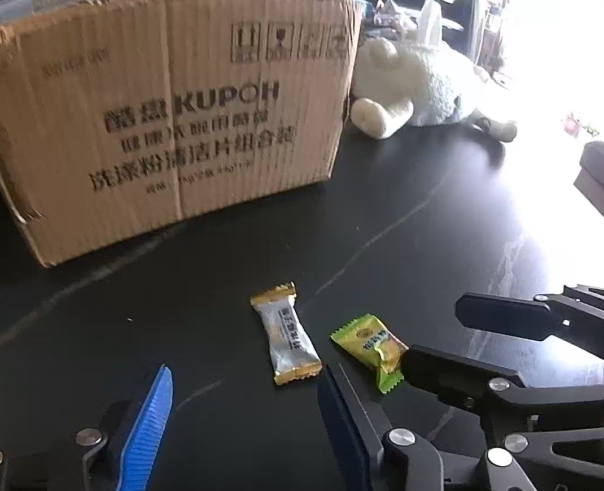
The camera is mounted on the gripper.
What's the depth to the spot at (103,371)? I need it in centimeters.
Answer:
Roughly 15.4 centimeters
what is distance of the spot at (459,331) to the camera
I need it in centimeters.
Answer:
Roughly 21.4 centimeters
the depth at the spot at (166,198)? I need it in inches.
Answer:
Roughly 8.1 inches
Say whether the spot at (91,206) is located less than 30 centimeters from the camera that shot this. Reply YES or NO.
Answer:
YES
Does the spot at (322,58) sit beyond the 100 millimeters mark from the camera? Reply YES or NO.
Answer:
YES
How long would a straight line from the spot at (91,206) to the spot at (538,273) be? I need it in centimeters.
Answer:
Roughly 36.8 centimeters
